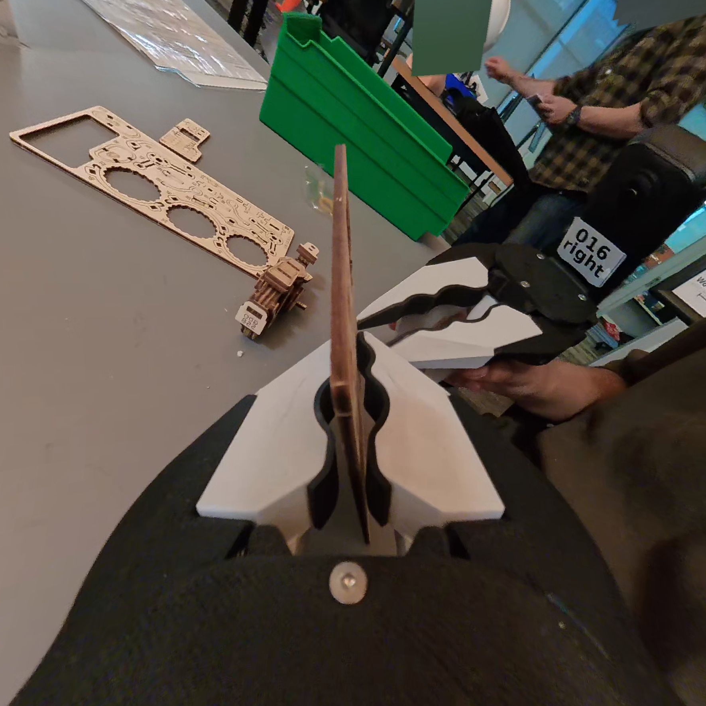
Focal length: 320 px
lens-to-green bin at (x=356, y=138) distance:
414 millimetres
estimated depth of the grey table at (x=75, y=354):
148 millimetres
the grey table at (x=75, y=354) ↔ the plaid shirt at (x=613, y=85) distance:
1889 millimetres
